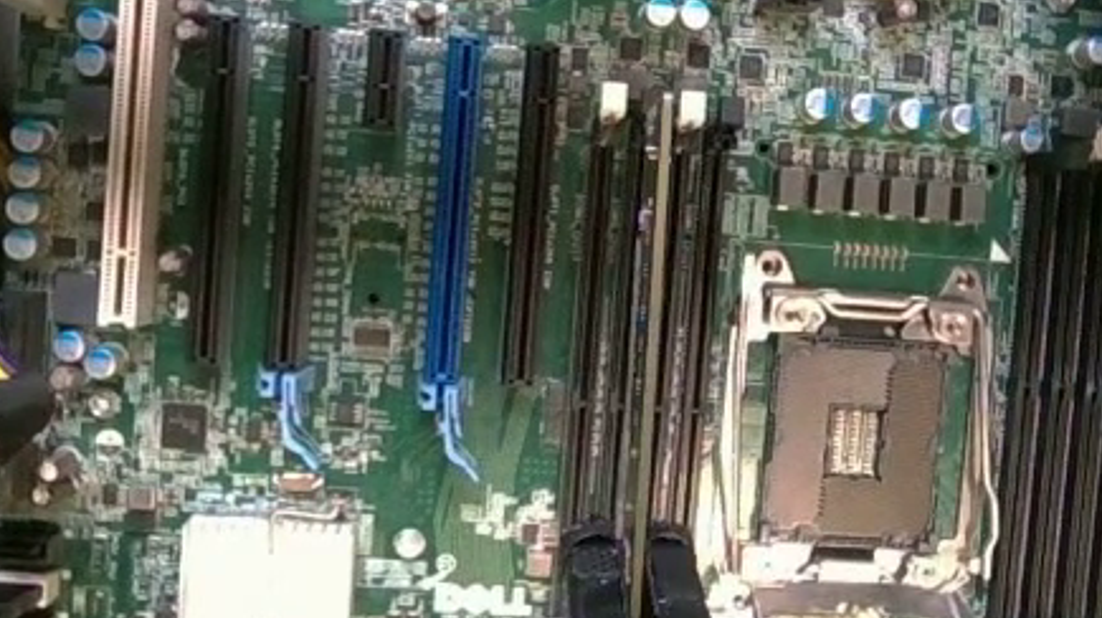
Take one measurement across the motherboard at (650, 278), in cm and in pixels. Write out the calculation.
Actual span: about 27.5 cm
Edge pixels: (6, 278), (1017, 278)
Span in pixels = 1017 - 6 = 1011 px
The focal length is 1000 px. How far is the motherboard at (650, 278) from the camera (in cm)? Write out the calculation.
Distance = focal length * actual span / span in pixels = 1000 * 27.5 / 1011 = 27.2 cm
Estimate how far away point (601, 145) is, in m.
0.27
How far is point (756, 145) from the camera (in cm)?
27.4
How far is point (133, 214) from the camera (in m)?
0.25
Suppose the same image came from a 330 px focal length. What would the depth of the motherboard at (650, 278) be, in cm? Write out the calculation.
Distance = focal length * actual span / span in pixels = 330 * 27.5 / 1011 = 9.0 cm
